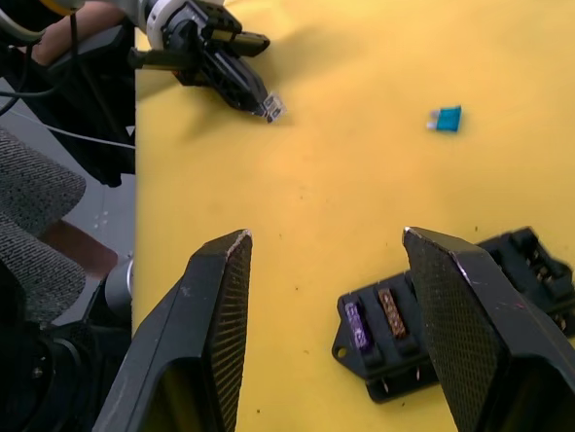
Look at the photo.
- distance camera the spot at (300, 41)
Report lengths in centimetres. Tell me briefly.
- Looking through the camera, the spot at (300, 41) is about 32.9cm away.
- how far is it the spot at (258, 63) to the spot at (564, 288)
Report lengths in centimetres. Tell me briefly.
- The Euclidean distance from the spot at (258, 63) to the spot at (564, 288) measures 27.9cm.
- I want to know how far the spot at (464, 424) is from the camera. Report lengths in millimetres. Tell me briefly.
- Along the camera's viewing axis, the spot at (464, 424) is 71mm out.
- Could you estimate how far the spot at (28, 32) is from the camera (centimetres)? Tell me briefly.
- Measured from the camera, the spot at (28, 32) is 30.5cm away.
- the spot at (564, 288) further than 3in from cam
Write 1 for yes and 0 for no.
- 1
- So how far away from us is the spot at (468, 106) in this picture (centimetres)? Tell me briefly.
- Looking through the camera, the spot at (468, 106) is about 23.7cm away.
